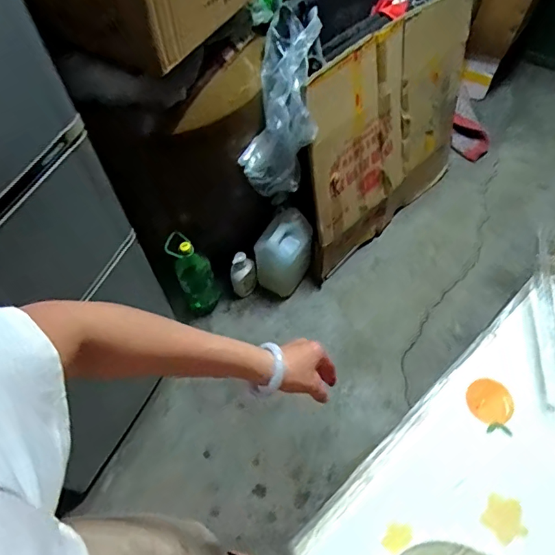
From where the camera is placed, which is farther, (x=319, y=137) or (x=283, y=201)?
(x=283, y=201)

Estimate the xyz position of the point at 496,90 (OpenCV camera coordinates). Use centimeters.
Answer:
(88.9, -75.8, 190.8)

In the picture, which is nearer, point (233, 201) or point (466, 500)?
point (466, 500)

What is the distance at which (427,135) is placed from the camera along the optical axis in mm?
1477

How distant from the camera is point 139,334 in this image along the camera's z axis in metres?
0.41

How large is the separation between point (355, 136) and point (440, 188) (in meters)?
0.54

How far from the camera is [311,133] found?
1.08 m

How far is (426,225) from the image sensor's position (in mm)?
1574

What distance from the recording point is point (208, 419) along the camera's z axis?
4.110ft

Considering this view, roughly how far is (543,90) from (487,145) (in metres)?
0.45

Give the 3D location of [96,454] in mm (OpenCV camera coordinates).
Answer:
(-459, 448, 1194)

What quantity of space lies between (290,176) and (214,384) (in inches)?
22.62

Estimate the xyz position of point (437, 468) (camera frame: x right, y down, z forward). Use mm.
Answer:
(181, 216, 534)

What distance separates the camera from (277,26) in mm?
1017

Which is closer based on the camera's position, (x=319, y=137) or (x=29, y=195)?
(x=29, y=195)

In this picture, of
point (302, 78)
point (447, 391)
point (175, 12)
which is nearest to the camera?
point (447, 391)

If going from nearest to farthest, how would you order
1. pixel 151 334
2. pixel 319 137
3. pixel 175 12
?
pixel 151 334
pixel 175 12
pixel 319 137

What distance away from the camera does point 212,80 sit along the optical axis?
978 mm

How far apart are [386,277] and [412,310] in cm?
13.1

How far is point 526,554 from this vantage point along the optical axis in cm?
49.2

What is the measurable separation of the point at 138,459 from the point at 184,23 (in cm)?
102.8

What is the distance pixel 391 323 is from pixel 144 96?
0.93 m

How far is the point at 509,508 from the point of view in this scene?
1.673ft
